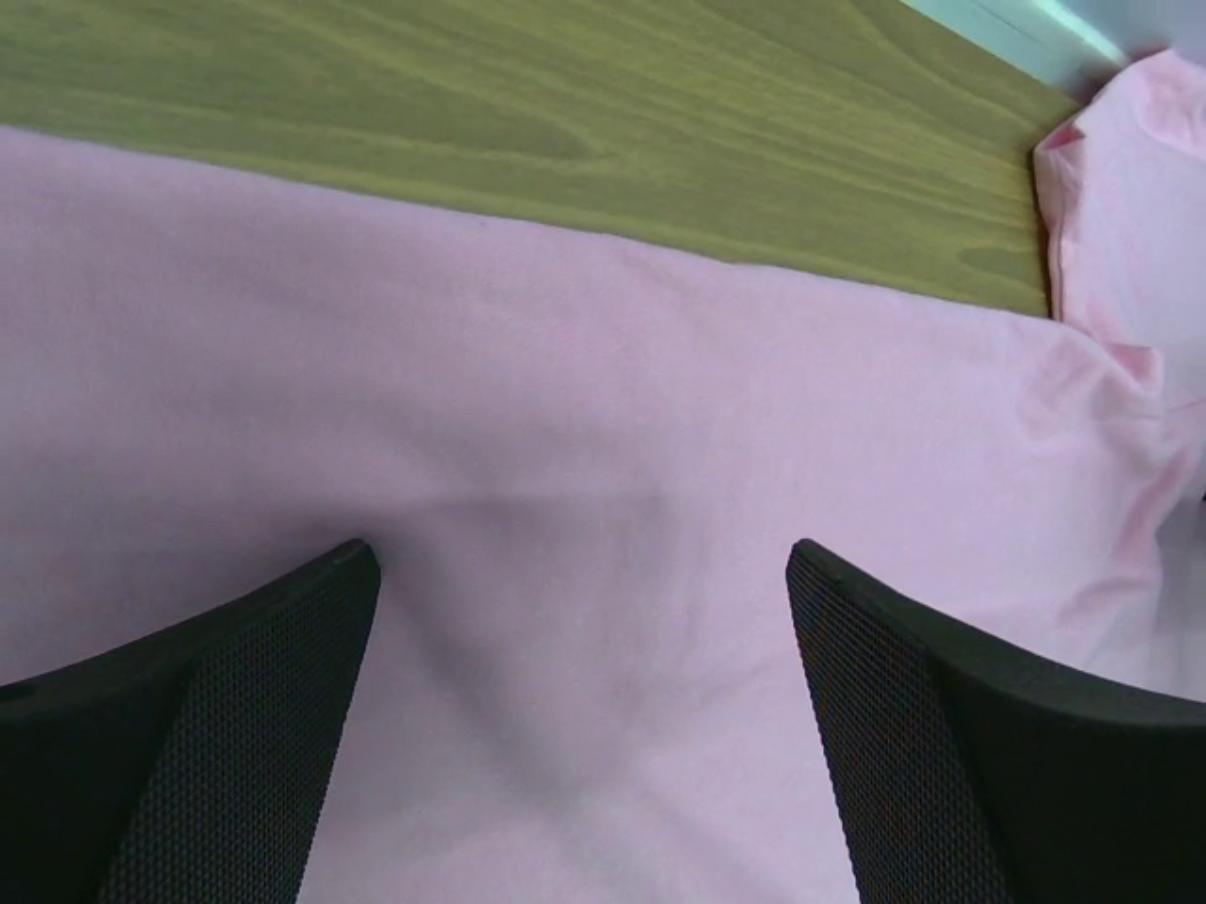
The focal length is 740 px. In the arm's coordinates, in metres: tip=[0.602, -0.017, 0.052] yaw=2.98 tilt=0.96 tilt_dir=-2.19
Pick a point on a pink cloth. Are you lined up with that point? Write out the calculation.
Pink cloth: pixel (585, 437)
Where the gripper would land if lowered straight down: (519, 537)
Gap right in the image: about 0.018 m
Gap up in the image: about 0.023 m
Image right, in the arm's axes = (cos(yaw), sin(yaw)) = (cos(2.98), sin(2.98)) = (-0.987, 0.161)
Image up, in the arm's axes = (-sin(yaw), cos(yaw)) = (-0.161, -0.987)
Move = gap right * image right + gap up * image up = 0.018 * (-0.987, 0.161) + 0.023 * (-0.161, -0.987) = (-0.021, -0.020) m
New position = tip + move = (0.602, -0.017) + (-0.021, -0.020) = (0.581, -0.037) m
Length of the move = sqrt((-0.021)^2 + (-0.020)^2) = 0.029 m
Lined up (within 0.02 m)? 0.029 >= 0.02, so no
